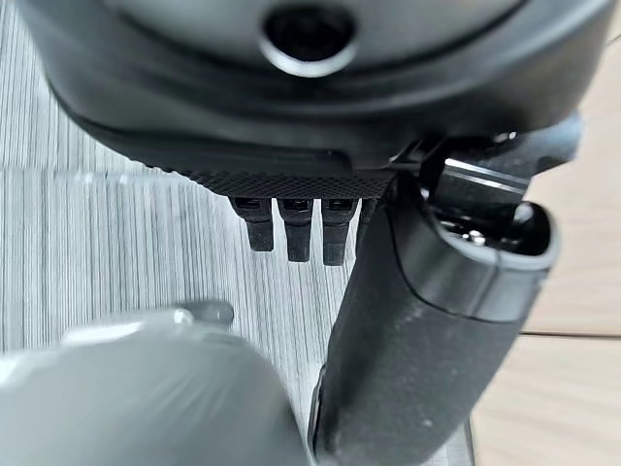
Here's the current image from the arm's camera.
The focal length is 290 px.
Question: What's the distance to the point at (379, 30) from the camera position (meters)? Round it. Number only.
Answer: 0.04

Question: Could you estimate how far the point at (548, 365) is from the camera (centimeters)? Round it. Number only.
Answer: 55

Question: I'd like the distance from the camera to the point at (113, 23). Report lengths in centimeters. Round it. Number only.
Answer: 4

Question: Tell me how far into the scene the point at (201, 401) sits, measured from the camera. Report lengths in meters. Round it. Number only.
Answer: 0.14

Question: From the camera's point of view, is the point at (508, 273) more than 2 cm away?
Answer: Yes.

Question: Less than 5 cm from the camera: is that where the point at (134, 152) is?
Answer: No.

